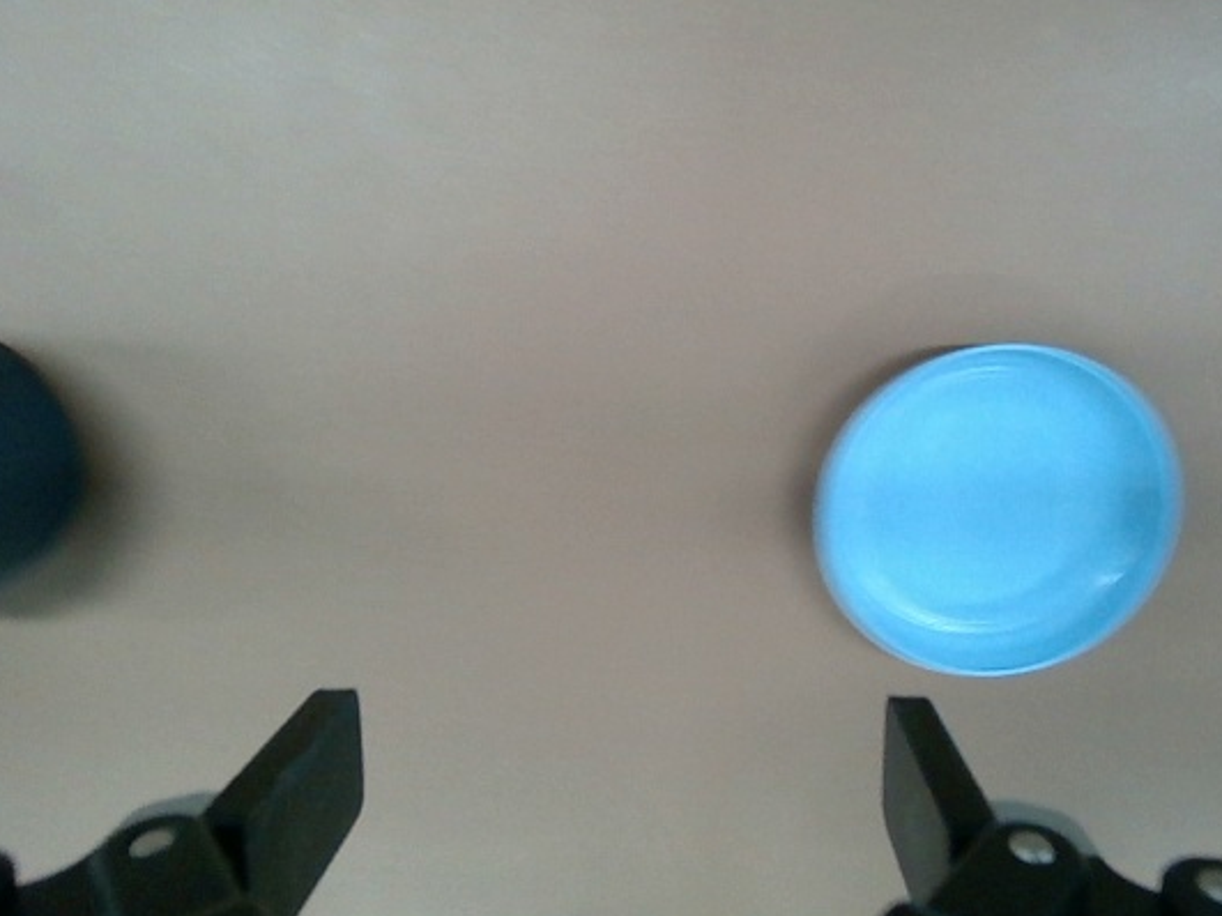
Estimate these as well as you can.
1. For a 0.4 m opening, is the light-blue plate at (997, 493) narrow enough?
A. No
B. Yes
B.
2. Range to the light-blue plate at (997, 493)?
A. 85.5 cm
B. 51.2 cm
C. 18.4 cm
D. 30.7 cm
B.
